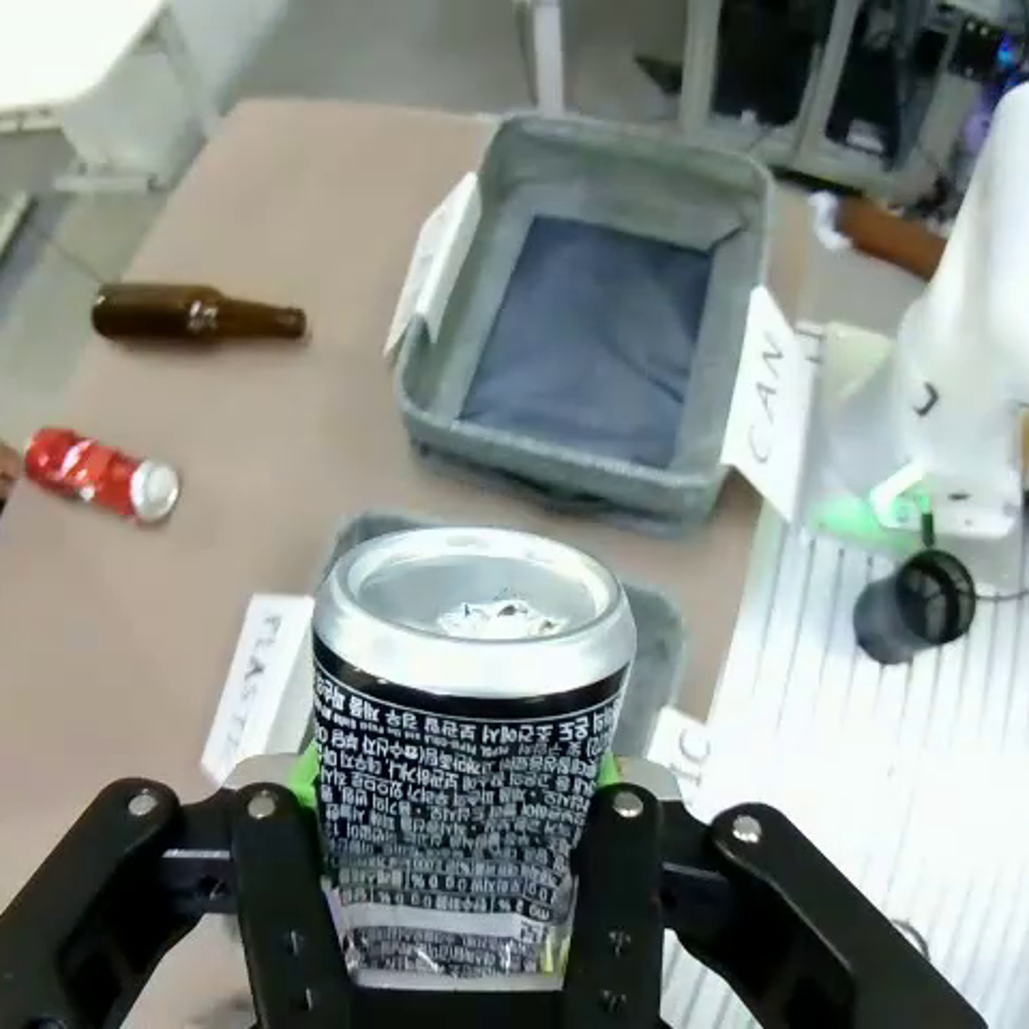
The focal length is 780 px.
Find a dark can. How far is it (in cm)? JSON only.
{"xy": [466, 751], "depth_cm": 9.8}
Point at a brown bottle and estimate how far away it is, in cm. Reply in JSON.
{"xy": [196, 314], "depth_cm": 61.1}
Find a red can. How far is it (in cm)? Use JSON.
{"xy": [99, 470], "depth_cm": 57.7}
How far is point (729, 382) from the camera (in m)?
0.522
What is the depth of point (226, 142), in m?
0.735
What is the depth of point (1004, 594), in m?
0.597
